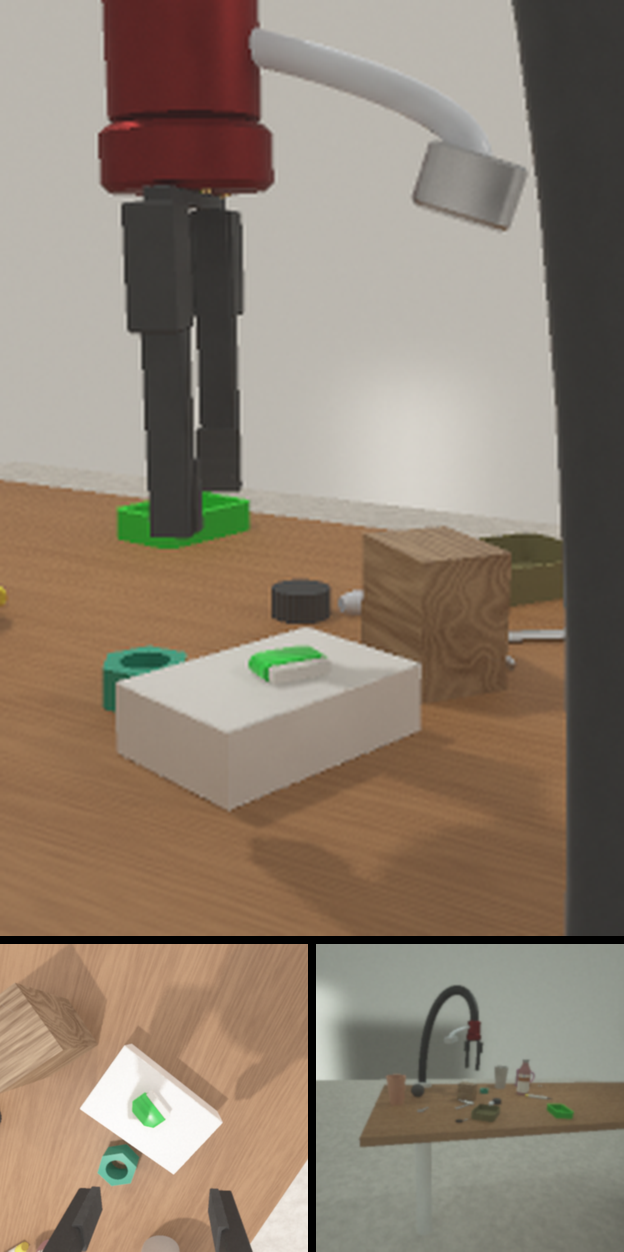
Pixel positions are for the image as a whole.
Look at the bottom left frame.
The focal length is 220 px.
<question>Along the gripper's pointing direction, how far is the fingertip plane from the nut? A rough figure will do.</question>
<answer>about 98 millimetres</answer>
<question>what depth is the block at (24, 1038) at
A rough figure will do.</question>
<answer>about 150 millimetres</answer>
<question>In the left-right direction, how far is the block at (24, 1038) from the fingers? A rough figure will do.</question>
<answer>left: 91 millimetres</answer>
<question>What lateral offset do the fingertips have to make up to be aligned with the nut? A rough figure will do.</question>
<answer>left: 55 millimetres</answer>
